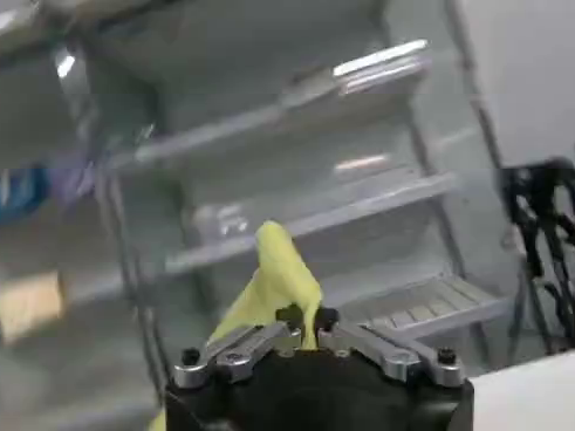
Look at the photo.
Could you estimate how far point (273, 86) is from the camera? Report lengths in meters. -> Around 1.524 meters.
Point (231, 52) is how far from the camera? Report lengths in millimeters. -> Around 1498 millimeters.
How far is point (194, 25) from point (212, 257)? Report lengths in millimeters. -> Around 792 millimeters.
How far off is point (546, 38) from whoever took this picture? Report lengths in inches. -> Around 63.8 inches.
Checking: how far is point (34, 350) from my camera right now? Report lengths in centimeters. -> Around 148.7 centimeters.
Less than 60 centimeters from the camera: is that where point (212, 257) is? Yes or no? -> No.
